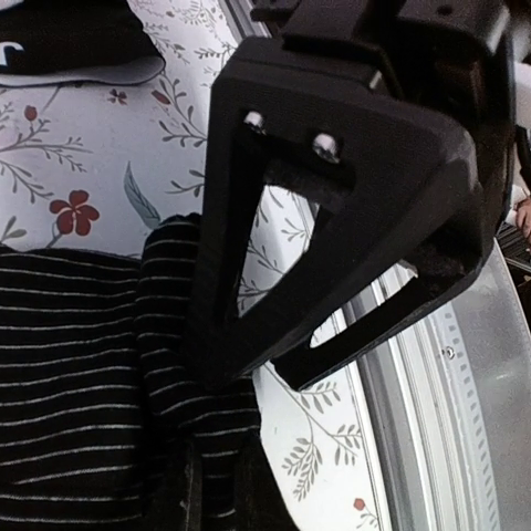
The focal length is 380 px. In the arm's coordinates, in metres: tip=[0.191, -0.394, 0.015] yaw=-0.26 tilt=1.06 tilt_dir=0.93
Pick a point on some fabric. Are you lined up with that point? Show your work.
Fabric: at (32, 393)
Where the gripper would land if lowered vertically: (184, 450)
Offset right in the image ≈ -0.049 m
Offset up in the image ≈ 0.012 m
Image right, in the arm's axes = (cos(yaw), sin(yaw)) = (cos(-0.26), sin(-0.26)) = (0.966, -0.257)
Image up, in the arm's axes = (-sin(yaw), cos(yaw)) = (0.257, 0.966)
Move = offset right · image right + offset up · image up = -0.049 · (0.966, -0.257) + 0.012 · (0.257, 0.966) = (-0.044, 0.024) m
Target = tip + move = (0.191, -0.394) + (-0.044, 0.024) = (0.147, -0.370) m
Length of the move = √((-0.044)² + 0.024²) = 0.050 m
Lined up (within 0.02 m)? 0.050 ≥ 0.02, so no
